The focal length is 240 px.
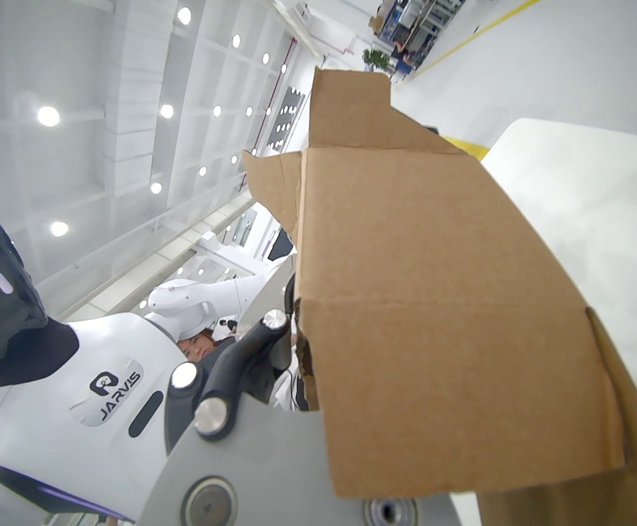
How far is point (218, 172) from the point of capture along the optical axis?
248.20 inches

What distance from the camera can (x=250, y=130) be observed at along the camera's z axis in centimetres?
662.9

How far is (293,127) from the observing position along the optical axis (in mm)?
6418

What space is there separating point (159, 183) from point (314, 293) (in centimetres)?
597.8

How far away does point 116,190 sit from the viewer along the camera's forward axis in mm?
4134

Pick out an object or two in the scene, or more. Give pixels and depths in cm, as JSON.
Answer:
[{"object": "carton", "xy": [429, 299], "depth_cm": 5.6}]

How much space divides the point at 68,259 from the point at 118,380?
17.184 ft

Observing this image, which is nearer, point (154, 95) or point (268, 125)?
point (154, 95)

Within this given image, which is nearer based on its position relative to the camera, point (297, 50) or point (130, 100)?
point (130, 100)

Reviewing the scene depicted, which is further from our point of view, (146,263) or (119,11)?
(146,263)

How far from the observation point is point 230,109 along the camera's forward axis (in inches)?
218.83

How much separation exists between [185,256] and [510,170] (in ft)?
20.597

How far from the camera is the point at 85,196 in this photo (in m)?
3.741

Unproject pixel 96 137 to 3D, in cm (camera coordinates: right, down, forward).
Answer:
(-356.2, -180.6, 357.8)

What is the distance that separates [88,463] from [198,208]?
6.681 m

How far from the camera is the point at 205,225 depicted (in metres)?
6.201

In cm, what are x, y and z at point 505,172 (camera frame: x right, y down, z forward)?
(36.0, -14.5, 42.8)

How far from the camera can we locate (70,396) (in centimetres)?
28.4
